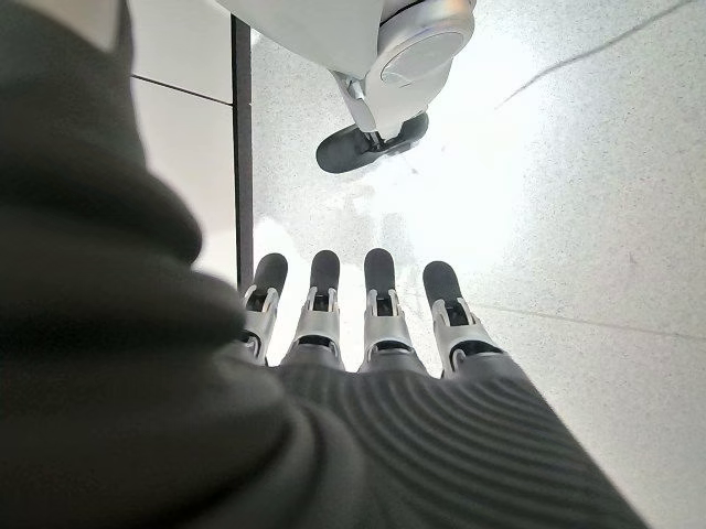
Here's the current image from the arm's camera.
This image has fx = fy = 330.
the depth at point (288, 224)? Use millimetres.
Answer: 599 millimetres
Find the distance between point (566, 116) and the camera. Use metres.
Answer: 0.430 metres
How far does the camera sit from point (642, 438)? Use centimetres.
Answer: 48.8 centimetres
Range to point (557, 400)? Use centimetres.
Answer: 52.0 centimetres
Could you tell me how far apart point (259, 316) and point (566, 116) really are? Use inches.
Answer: 20.3 inches
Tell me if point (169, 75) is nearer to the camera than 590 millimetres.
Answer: yes
